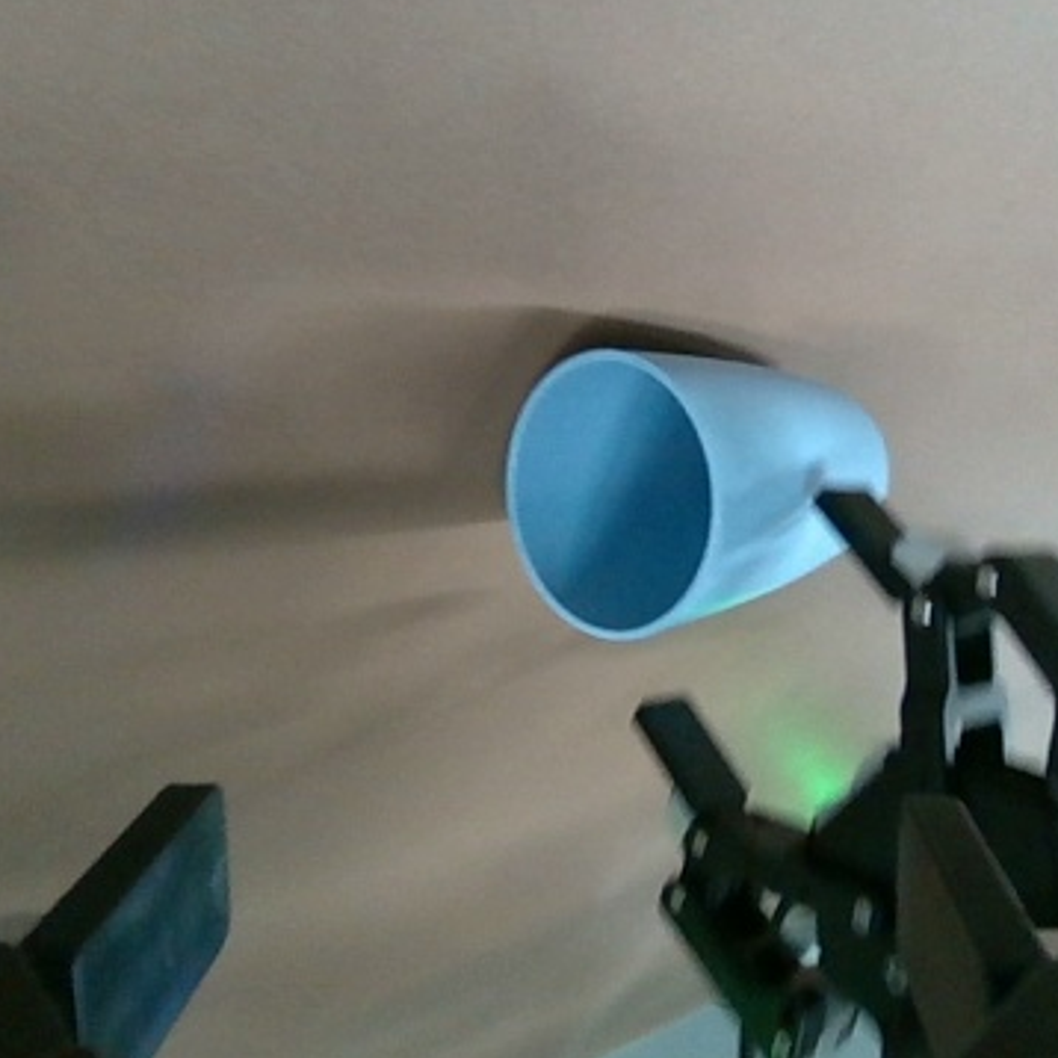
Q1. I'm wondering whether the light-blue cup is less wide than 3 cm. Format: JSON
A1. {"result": false}

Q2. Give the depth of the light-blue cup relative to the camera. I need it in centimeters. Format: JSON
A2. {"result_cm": 36.3}

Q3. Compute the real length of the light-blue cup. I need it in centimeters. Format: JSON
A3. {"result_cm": 11.7}

